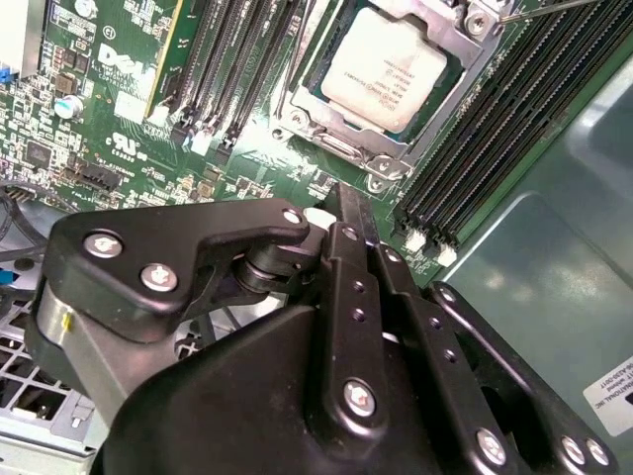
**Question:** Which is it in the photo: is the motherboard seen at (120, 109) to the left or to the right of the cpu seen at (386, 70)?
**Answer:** left

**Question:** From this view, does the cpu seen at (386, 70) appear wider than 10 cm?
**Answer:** Nope

